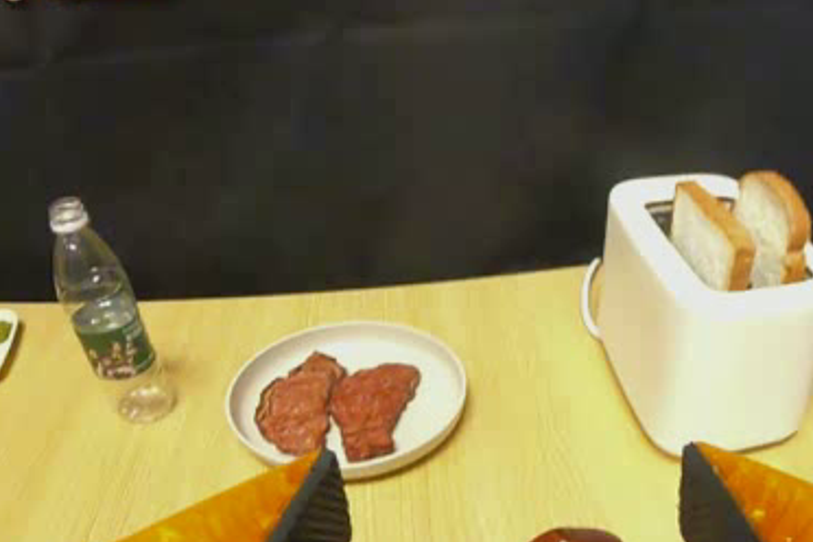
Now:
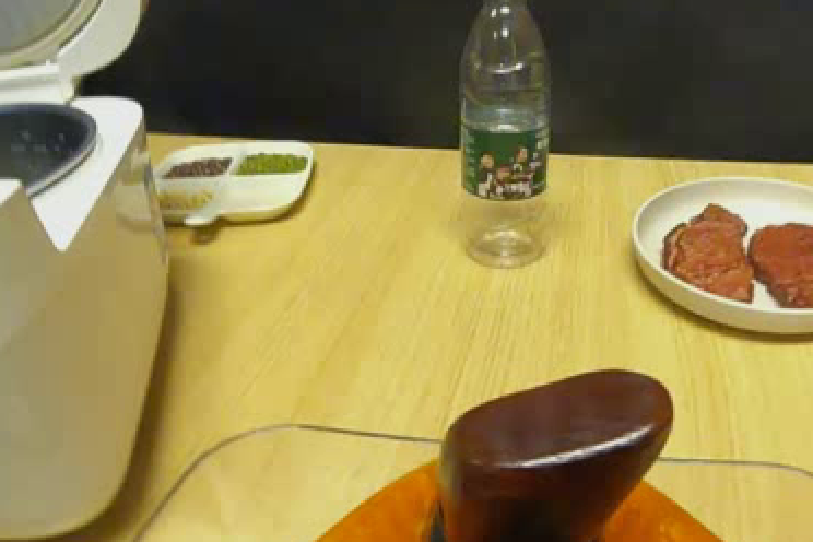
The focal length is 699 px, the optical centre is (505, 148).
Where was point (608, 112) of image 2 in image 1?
[254, 251]
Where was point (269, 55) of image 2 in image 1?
out of view
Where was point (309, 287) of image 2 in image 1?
[7, 449]
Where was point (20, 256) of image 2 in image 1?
out of view
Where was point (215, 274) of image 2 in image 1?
out of view
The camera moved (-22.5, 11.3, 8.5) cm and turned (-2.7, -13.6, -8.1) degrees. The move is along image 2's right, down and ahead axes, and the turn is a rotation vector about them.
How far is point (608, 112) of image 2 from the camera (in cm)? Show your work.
Match in image 1: (254, 251)
Lens distortion: too large to triangulate
Estimated depth ≈ 73.4 cm
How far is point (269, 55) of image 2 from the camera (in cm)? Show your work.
Match in image 1: out of view, so can't triangulate
Estimated depth ≈ 75.9 cm
